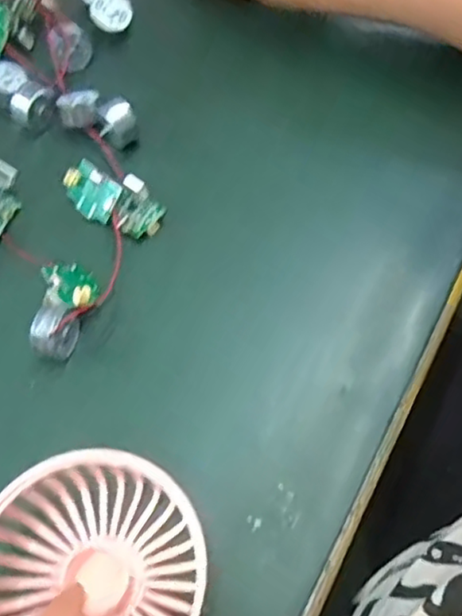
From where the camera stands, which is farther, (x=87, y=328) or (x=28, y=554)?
(x=87, y=328)

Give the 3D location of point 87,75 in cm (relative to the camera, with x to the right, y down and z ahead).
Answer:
(-8.6, -13.9, 38.1)

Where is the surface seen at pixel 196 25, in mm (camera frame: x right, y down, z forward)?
(-21, -173, 391)

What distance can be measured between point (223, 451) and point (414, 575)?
15.3cm

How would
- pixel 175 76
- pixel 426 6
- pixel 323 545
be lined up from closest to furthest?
pixel 323 545 < pixel 426 6 < pixel 175 76

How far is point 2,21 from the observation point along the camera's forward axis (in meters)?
0.36

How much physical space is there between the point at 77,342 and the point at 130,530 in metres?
0.10

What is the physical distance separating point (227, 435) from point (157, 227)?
0.12m

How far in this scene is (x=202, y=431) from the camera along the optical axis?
0.28 m

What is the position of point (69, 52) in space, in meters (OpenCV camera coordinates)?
(-0.093, -0.148, 0.370)

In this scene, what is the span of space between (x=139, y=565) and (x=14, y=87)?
271 millimetres

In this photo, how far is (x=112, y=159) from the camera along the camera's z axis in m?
0.36

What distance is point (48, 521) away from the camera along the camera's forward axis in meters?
0.27

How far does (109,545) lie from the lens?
26.3 cm

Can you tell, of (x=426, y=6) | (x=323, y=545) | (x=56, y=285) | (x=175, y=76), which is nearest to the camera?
(x=323, y=545)

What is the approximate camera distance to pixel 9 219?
337mm

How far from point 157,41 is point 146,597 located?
0.31m

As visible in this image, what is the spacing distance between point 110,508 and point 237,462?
0.189ft

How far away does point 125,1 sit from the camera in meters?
0.39

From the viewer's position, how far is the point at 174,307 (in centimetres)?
31.8

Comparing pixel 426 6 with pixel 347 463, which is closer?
pixel 347 463

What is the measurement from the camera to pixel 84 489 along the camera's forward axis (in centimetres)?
27.2

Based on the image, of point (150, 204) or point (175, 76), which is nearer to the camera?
point (150, 204)
